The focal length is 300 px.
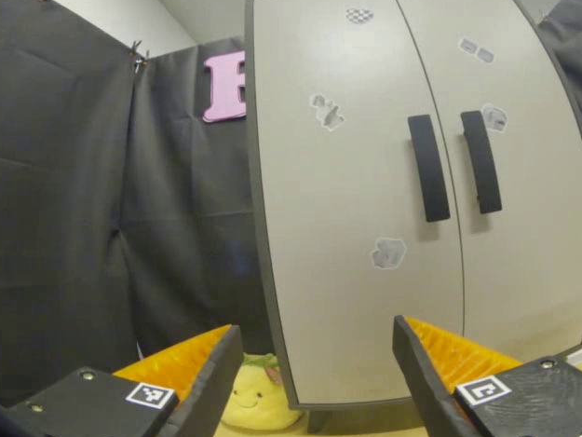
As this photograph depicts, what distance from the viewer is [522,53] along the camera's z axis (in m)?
0.280

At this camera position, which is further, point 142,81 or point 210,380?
point 142,81

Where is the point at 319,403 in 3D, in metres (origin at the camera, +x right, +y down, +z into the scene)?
(0.038, 0.343, 0.392)

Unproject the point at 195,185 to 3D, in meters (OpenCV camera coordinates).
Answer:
(-0.322, -0.116, 0.956)

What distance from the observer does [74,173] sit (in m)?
0.746

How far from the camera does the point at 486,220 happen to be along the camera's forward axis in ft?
1.056

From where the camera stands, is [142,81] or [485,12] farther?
[142,81]

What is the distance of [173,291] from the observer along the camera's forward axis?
0.954m

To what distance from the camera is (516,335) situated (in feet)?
1.004

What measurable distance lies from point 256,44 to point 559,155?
1.669 ft

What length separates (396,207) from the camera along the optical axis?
14.15 inches

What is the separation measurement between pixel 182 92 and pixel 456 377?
46.67 inches

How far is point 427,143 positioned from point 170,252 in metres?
0.885

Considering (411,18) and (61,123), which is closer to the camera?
(411,18)

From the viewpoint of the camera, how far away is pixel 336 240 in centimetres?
38.0

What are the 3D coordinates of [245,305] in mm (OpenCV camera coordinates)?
(-153, 330, 949)

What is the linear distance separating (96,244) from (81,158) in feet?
1.027

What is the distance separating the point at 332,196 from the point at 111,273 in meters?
0.826

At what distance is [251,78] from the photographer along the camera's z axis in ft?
1.330

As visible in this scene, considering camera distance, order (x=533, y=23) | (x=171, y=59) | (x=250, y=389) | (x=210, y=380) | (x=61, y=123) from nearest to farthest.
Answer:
(x=210, y=380) → (x=533, y=23) → (x=250, y=389) → (x=61, y=123) → (x=171, y=59)

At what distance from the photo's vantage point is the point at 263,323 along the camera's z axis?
949mm

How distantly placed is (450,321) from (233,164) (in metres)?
0.810

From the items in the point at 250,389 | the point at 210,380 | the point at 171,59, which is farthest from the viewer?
the point at 171,59
